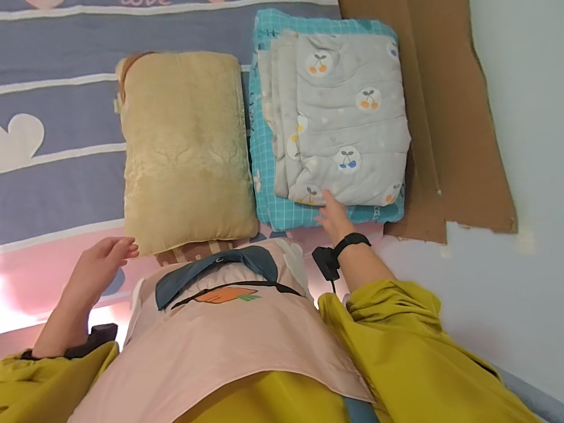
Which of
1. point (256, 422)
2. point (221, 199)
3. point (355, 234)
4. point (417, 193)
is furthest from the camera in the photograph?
point (417, 193)

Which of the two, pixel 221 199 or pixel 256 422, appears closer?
pixel 256 422

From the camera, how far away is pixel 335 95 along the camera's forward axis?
627 mm

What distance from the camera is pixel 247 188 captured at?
0.818 metres

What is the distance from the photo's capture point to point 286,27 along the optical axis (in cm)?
69.0

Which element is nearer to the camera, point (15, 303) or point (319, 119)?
point (319, 119)

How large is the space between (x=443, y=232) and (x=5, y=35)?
1595 millimetres

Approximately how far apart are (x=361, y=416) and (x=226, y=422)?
8.9 cm

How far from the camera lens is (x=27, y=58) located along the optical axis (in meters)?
0.820

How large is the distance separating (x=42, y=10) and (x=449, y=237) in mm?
1550

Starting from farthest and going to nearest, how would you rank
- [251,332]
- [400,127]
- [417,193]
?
1. [417,193]
2. [400,127]
3. [251,332]

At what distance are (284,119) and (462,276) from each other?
728 mm

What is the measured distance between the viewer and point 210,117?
0.740m

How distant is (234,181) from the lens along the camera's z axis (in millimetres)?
777

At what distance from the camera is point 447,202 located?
2.458 ft

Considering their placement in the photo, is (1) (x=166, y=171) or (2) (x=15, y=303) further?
(2) (x=15, y=303)

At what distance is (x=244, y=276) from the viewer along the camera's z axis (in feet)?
1.347

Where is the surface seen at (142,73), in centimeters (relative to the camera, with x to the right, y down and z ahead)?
(-41.1, -40.4, 69.9)

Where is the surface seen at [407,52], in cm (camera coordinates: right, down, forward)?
(38.8, -49.1, 73.5)

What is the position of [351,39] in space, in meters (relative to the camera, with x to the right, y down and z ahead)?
(0.190, -0.467, 0.648)

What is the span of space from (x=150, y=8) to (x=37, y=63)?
0.441 meters

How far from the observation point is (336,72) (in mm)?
636

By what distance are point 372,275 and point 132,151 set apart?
2.222 feet
